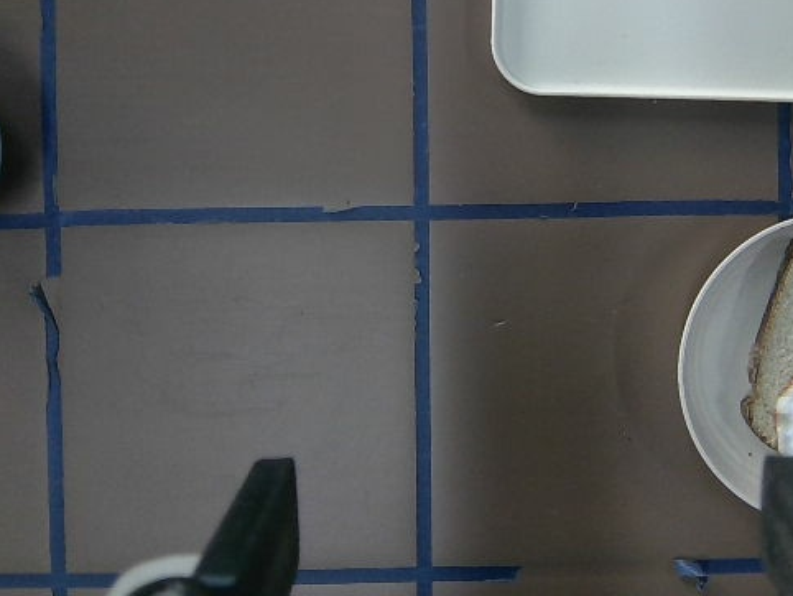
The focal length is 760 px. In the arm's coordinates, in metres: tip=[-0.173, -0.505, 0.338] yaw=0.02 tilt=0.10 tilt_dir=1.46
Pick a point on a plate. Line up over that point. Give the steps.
Plate: pixel (714, 367)
Where the gripper would land: (476, 289)
Offset right in the image ≈ 0.155 m
Offset up in the image ≈ -0.052 m
Image right, in the arm's axes = (cos(yaw), sin(yaw)) = (cos(0.02), sin(0.02)) = (1.000, 0.020)
Image up, in the arm's axes = (-sin(yaw), cos(yaw)) = (-0.020, 1.000)
Move = offset right * image right + offset up * image up = 0.155 * (1.000, 0.020) + (-0.052) * (-0.020, 1.000) = (0.156, -0.049) m
New position = tip + move = (-0.173, -0.505) + (0.156, -0.049) = (-0.017, -0.554) m
Distance to move = sqrt(0.156^2 + (-0.049)^2) = 0.164 m
Lined up to begin with (within 0.02 m)? 0.164 >= 0.02, so no
